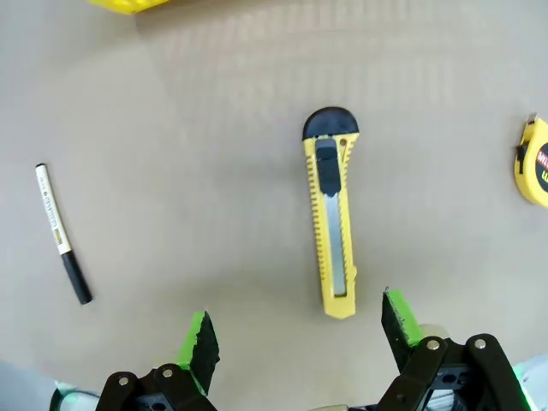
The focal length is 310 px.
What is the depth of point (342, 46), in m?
0.19
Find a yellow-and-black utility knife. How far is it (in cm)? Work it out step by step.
Pixel: (330, 133)
Edges: (328, 314), (330, 107)
Size in pixels = √((330 − 328)² + (314 − 107)²) = 207 px
Actual size ≈ 14.3 cm
Depth = focal length × actual size / size in pixels = 310 × 14.3 / 207 = 21.4 cm
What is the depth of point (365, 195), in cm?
20.6
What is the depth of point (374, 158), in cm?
20.2
